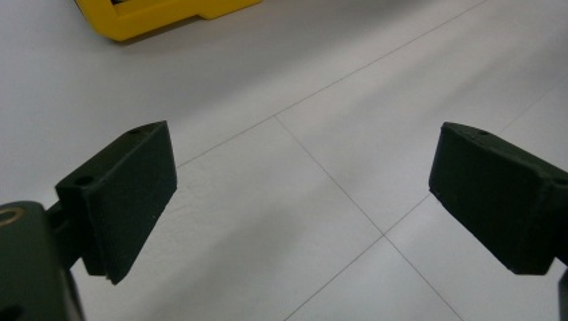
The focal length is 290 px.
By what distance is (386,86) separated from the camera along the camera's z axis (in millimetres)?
196

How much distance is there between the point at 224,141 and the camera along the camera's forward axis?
16.5 cm

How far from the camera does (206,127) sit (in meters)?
0.17

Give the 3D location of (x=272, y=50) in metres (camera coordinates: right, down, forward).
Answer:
(-0.007, -0.079, 0.209)

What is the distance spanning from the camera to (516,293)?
13.0cm

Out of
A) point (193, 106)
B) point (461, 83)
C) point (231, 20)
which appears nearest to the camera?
point (193, 106)

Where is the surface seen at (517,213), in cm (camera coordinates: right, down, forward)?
(5.3, 1.2, 6.4)

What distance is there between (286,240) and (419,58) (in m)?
0.17

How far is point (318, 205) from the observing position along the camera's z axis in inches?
5.80

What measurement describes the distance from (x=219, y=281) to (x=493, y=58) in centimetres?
24.8

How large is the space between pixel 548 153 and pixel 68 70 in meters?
0.30

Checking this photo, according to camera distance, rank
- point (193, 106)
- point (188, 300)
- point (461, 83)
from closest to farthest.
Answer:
point (188, 300)
point (193, 106)
point (461, 83)

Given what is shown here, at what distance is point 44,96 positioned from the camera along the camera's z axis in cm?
17.4

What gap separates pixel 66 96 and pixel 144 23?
68mm

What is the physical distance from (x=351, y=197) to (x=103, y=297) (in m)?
0.12

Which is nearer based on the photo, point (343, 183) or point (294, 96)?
point (343, 183)

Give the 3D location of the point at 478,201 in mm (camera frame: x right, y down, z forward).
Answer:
(51, 11, 74)

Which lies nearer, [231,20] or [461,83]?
[461,83]

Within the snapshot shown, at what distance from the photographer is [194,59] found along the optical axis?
0.20 metres

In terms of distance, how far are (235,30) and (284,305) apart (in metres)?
0.19

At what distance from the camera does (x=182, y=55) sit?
20.0cm

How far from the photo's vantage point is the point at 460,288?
0.13m

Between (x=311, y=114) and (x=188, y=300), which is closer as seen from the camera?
(x=188, y=300)
